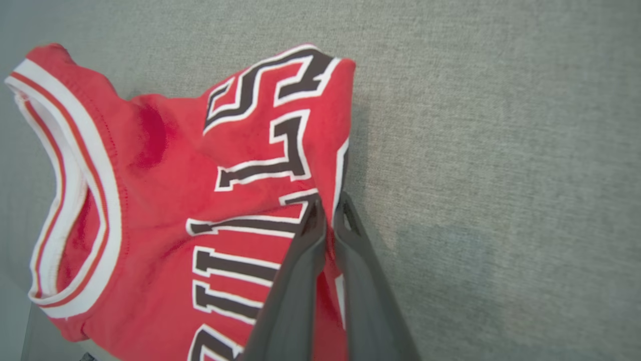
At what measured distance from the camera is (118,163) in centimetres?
14.9

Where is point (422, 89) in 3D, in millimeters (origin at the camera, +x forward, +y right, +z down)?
(119, 50, -44)

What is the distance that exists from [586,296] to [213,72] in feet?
0.724

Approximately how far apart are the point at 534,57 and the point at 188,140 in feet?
0.608

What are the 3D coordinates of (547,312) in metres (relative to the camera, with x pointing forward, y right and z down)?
(0.092, 0.089, 0.052)

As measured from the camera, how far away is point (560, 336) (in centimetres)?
8.9

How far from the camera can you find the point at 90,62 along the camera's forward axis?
0.702 ft

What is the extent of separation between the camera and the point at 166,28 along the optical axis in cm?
18.7

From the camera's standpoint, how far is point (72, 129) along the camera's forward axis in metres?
0.151

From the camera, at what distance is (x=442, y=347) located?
0.101 m

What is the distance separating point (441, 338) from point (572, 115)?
0.109 meters

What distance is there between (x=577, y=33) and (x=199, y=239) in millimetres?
208

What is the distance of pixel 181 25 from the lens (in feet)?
0.595

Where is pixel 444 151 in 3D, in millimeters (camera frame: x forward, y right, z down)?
(111, 57, -13)

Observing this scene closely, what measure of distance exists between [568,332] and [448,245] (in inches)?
2.10

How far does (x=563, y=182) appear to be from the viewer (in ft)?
0.315

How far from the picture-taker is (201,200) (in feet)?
0.458

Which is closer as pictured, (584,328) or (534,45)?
(584,328)

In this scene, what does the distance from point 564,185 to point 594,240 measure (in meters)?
0.023
